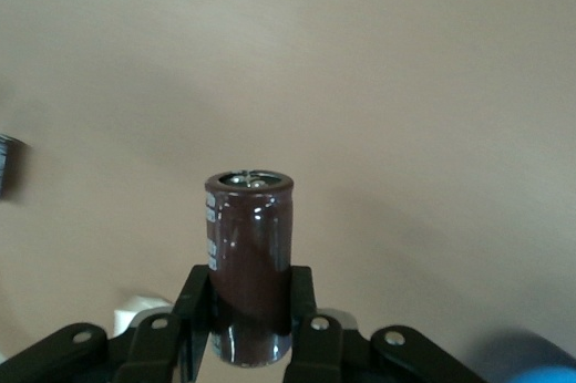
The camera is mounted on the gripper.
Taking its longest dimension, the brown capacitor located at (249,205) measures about 6cm.
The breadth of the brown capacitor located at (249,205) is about 3cm.
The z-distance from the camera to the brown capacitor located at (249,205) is 13cm.
